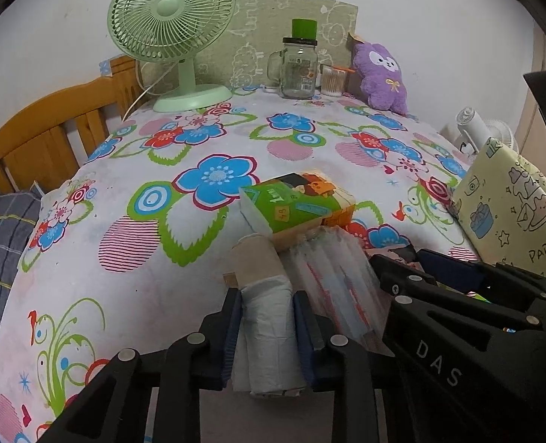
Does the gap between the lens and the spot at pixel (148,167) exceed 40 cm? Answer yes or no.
No
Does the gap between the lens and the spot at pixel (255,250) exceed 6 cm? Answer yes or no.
Yes
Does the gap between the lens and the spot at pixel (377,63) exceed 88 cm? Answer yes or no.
No
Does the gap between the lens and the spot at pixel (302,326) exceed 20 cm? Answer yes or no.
No
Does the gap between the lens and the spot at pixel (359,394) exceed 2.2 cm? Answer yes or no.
Yes
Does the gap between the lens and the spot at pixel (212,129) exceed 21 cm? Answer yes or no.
Yes
